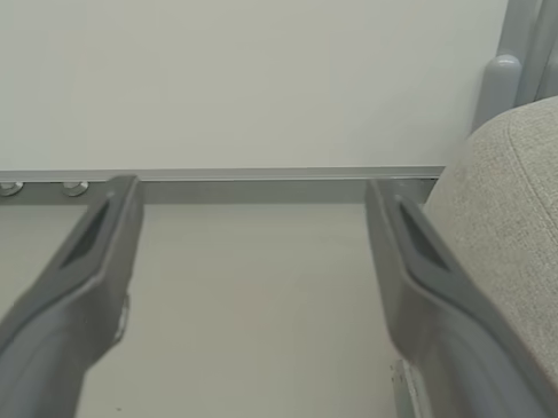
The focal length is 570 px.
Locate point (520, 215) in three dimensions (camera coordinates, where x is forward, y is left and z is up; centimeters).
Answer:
(32.8, -13.5, -0.3)

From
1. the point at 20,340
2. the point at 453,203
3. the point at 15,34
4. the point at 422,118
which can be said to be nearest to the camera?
the point at 20,340

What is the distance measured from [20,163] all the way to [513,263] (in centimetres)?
63.6

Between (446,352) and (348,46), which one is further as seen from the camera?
(348,46)

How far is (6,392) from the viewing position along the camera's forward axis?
6.8cm

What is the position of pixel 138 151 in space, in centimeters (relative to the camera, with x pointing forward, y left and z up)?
(72.0, 18.4, 7.4)

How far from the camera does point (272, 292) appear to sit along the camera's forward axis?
68.8 centimetres

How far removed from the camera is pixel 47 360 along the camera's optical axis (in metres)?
0.074

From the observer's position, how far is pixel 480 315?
0.262 feet

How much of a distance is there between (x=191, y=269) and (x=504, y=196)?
0.451 meters

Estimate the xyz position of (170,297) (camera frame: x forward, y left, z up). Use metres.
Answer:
(0.683, 0.131, -0.106)

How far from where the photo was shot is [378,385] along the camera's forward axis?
0.602 metres

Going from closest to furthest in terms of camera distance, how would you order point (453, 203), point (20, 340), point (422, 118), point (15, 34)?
point (20, 340) < point (453, 203) < point (15, 34) < point (422, 118)

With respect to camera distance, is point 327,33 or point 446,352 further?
point 327,33

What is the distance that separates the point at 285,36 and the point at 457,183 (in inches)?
11.88

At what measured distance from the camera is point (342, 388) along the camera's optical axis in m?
0.600

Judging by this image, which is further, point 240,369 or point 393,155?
point 393,155

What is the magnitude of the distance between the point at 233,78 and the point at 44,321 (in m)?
0.596

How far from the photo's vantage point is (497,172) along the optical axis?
362 mm

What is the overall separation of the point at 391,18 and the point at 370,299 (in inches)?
12.67

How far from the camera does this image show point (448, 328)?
0.259 feet

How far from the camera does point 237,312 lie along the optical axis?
2.191ft

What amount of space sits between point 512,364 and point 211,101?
0.626 m
